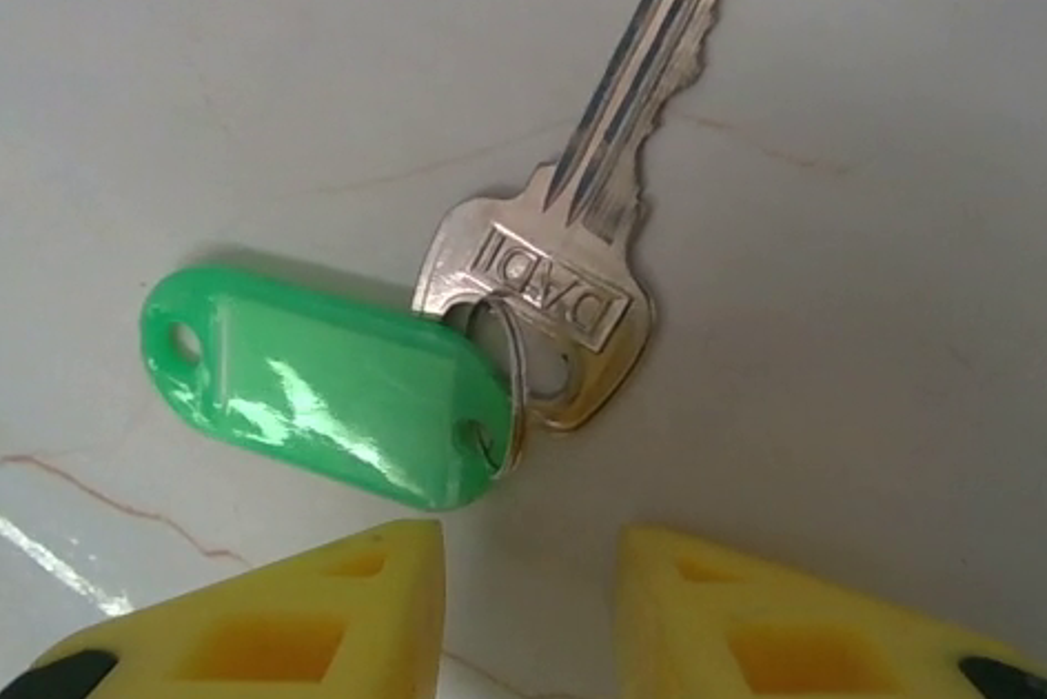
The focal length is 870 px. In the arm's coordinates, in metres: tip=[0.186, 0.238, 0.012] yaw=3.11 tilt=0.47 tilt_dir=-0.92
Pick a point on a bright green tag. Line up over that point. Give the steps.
Bright green tag: at (369, 396)
Going straight down, the gripper lands at: (531, 562)
Offset right in the image ≈ -0.018 m
Offset up in the image ≈ 0.017 m
Image right, in the arm's axes = (cos(yaw), sin(yaw)) = (cos(3.11), sin(3.11)) = (-1.000, 0.032)
Image up, in the arm's axes = (-sin(yaw), cos(yaw)) = (-0.032, -1.000)
Move = offset right × image right + offset up × image up = -0.018 × (-1.000, 0.032) + 0.017 × (-0.032, -1.000) = (0.017, -0.018) m
Target = tip + move = (0.186, 0.238) + (0.017, -0.018) = (0.203, 0.220) m
Distance to move = √(0.017² + (-0.018)²) = 0.025 m
Already lined up (within 0.02 m)? 0.025 ≥ 0.02, so no
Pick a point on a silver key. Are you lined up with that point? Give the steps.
Silver key: at (546, 249)
Going straight down, the gripper lands at: (531, 562)
Offset right in the image ≈ 0.002 m
Offset up in the image ≈ 0.034 m
Image right, in the arm's axes = (cos(yaw), sin(yaw)) = (cos(3.11), sin(3.11)) = (-1.000, 0.032)
Image up, in the arm's axes = (-sin(yaw), cos(yaw)) = (-0.032, -1.000)
Move = offset right × image right + offset up × image up = 0.002 × (-1.000, 0.032) + 0.034 × (-0.032, -1.000) = (-0.003, -0.034) m
Target = tip + move = (0.186, 0.238) + (-0.003, -0.034) = (0.183, 0.204) m
Distance to move = √((-0.003)² + (-0.034)²) = 0.034 m
Lined up (within 0.02 m)? 0.034 ≥ 0.02, so no
